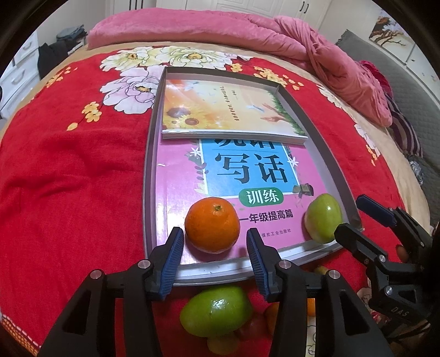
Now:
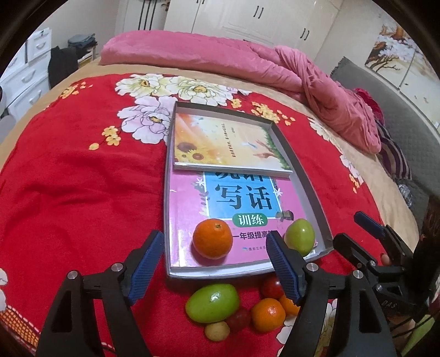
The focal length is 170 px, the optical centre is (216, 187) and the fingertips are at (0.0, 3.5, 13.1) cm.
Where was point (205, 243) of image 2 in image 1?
[201, 233]
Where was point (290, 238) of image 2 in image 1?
[314, 219]
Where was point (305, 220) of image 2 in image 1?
[330, 196]
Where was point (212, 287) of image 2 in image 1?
[213, 294]
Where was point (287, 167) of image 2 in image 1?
[301, 133]
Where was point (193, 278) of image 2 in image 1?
[189, 278]
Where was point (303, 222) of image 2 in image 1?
[328, 198]
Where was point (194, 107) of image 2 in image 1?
[187, 72]
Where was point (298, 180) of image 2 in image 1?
[315, 147]
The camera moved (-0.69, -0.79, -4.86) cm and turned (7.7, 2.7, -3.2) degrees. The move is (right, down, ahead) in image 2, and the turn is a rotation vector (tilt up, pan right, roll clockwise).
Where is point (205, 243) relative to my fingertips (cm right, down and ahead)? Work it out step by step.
Same point in image 1: (201, 233)
Lens distortion: small
Corrected for the turn = (201, 233) rotated by (-7.7, -2.7, 3.2) degrees = (189, 258)
Shift in x = 189 - 205 = -16 px
Pixels from centre = 189 - 216 = -27 px
Depth = (focal length · move right - pixels from centre · move ahead) / shift = (170 · (-0.69) - (-27) · (-4.86)) / (-16) = (-117.3 - 131.22) / (-16) = -248.52 / (-16) = 15.5 cm
Right of the camera ≈ -1.0 cm
Down from the camera ≈ 5.3 cm
Offset = (right, down, depth) - fingertips = (-1.0, 5.3, 15.5) - (0.0, 3.5, 13.1) = (-1.0, 1.8, 2.4) cm
Is that point where the fingertips would close? no
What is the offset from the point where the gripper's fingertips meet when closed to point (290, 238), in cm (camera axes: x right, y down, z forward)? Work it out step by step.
Same point in image 1: (314, 219)
Lens distortion: too large to triangulate
Depth ≈ 19.1 cm
Right of the camera ≈ 9.3 cm
Down from the camera ≈ 6.4 cm
Offset = (right, down, depth) - fingertips = (9.3, 6.4, 19.1) - (0.0, 3.5, 13.1) = (9.3, 2.9, 6.0) cm
Is that point where the fingertips would close? no
